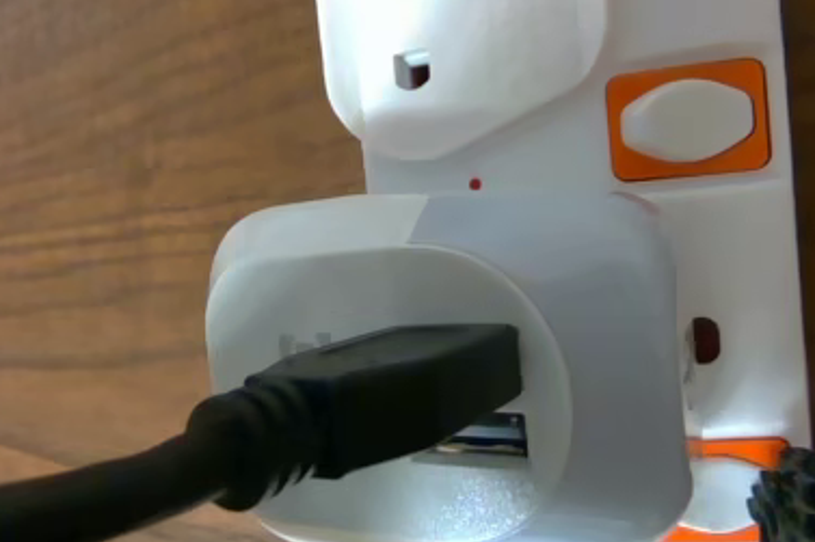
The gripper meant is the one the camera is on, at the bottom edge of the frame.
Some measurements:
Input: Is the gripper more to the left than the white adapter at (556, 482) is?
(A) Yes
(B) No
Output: (A) Yes
